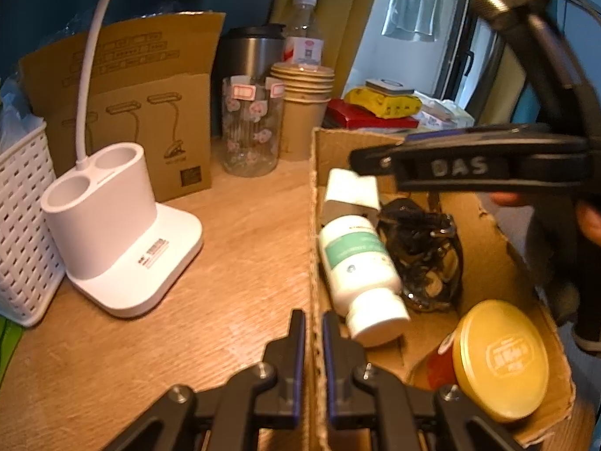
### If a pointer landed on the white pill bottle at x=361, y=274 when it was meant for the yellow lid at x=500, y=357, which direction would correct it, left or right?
Right

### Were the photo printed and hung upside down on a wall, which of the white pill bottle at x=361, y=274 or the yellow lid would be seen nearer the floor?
The white pill bottle

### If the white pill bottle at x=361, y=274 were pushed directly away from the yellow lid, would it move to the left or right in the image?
Left

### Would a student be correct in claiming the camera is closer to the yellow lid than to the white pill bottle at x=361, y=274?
Yes

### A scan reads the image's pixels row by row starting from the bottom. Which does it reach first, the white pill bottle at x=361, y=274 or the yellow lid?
The yellow lid

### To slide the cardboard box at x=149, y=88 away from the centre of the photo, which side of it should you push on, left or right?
Right

